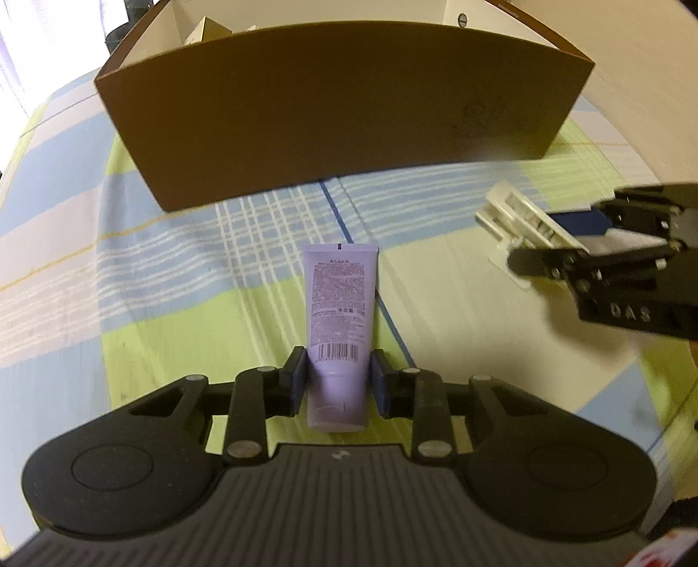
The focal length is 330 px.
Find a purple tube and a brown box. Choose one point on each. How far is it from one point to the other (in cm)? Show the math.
Purple tube: at (340, 314), depth ≈ 16.0 cm
Brown box: at (332, 114), depth ≈ 17.6 cm
Gap across the image ≈ 11.5 cm
Depth gap = 17.6 - 16.0 = 1.6 cm
Distance = √(gap across the image² + depth gap²) = √(11.5² + 1.6²) = 11.6 cm
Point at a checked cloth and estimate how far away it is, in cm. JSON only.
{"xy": [175, 271], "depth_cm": 19.0}
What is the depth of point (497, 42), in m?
0.14
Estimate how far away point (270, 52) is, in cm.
12.9
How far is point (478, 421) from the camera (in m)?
0.08
